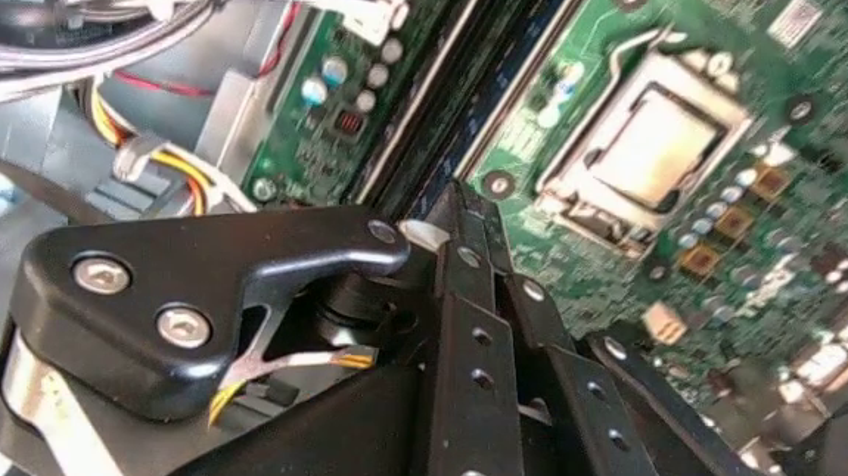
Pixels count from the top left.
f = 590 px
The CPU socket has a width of 0.068 meters.
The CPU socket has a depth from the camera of 0.198 meters.
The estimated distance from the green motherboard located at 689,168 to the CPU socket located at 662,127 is 0.020 meters.
